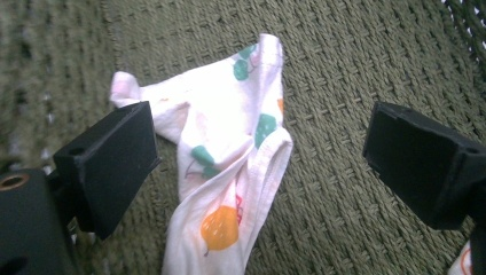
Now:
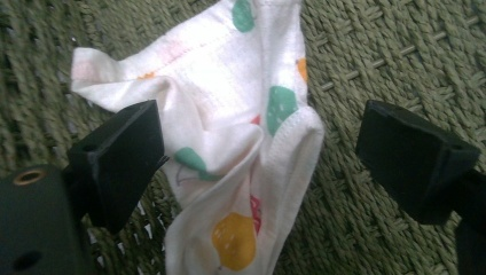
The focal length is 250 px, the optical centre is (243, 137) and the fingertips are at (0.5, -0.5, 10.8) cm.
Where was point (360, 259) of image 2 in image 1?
[312, 249]
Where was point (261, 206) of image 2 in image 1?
[243, 203]
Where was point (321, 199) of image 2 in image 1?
[286, 202]
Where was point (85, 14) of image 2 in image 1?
[116, 50]
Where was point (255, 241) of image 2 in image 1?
[237, 228]
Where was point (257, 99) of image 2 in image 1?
[247, 124]
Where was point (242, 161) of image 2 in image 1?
[236, 161]
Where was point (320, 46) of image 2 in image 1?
[289, 96]
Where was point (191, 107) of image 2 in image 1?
[201, 123]
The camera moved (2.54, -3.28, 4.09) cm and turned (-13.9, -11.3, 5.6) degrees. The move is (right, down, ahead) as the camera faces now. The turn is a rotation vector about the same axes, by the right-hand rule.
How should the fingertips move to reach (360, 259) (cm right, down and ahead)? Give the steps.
Same point in image 1: (312, 249)
Lens distortion: small
With the camera's turn undone = (312, 249) rotated by (13.9, 11.3, -5.6) degrees = (370, 178)
Disparity in y = 178 - 259 = -81 px
Pixels from centre = 178 - 137 = 41 px
Depth = (focal length · move down - pixels from centre · move ahead) / disparity = (250 · (-3.28) - 41 · 4.09) / (-81) = (-820 - 167.69) / (-81) = -987.69 / (-81) = 12.2 cm
Right of the camera = (x - centre x) · depth / focal length = (360 - 243) · 12.2 / 250 = 5.7 cm
Down from the camera = (y - centre y) · depth / focal length = (259 - 137) · 12.2 / 250 = 6.0 cm
From the fingertips = (right, down, depth) - fingertips = (5.7, 6.0, 12.2) - (0.5, -0.5, 10.8) = (5.2, 6.5, 1.4) cm
Would closing now pinch that exact spot? no
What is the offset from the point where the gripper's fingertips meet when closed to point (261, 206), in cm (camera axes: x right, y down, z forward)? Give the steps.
Same point in image 1: (243, 203)
Lens distortion: small
With the camera's turn undone = (243, 203) rotated by (13.9, 11.3, -5.6) degrees = (296, 139)
Disparity in y = 139 - 206 = -67 px
Pixels from centre = 139 - 137 = 2 px
Depth = (focal length · move down - pixels from centre · move ahead) / disparity = (250 · (-3.28) - 2 · 4.09) / (-67) = (-820 - 8.18) / (-67) = -828.18 / (-67) = 12.4 cm
Right of the camera = (x - centre x) · depth / focal length = (261 - 243) · 12.4 / 250 = 0.9 cm
Down from the camera = (y - centre y) · depth / focal length = (206 - 137) · 12.4 / 250 = 3.4 cm
From the fingertips = (right, down, depth) - fingertips = (0.9, 3.4, 12.4) - (0.5, -0.5, 10.8) = (0.4, 3.9, 1.6) cm
Would closing now pinch that exact spot? no
